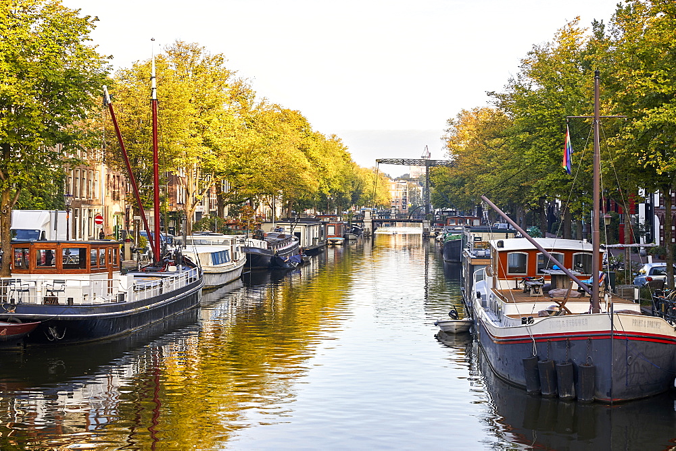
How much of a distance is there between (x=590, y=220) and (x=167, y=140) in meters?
34.2

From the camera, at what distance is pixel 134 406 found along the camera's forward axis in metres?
27.9

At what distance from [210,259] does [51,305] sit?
2918cm

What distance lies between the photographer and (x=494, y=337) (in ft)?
101

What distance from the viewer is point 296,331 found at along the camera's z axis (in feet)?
145

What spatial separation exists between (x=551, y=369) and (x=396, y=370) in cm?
825

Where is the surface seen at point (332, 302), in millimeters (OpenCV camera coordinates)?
(-323, 4932, 57500)

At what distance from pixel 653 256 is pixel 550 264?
38.2 m

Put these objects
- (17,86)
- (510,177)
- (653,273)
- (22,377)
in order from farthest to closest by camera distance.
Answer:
(510,177) > (653,273) > (17,86) > (22,377)

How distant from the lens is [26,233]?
207ft

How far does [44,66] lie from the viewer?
139ft

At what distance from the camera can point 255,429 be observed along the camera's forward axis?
82.7ft

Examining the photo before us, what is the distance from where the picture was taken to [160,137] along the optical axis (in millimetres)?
70438

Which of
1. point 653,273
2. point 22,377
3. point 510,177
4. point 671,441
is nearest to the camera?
point 671,441

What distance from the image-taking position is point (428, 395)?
30.0m

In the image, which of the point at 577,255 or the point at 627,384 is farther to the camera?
the point at 577,255

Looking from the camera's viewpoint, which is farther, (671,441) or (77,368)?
(77,368)

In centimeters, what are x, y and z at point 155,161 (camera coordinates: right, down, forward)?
(-1099, -388, 5422)

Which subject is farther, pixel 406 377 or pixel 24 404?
pixel 406 377

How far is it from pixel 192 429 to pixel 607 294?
15815 mm

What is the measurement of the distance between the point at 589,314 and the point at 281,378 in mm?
11699

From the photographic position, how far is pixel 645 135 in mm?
39281

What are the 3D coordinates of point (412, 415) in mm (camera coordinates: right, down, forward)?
(2240, 5707, 27062)
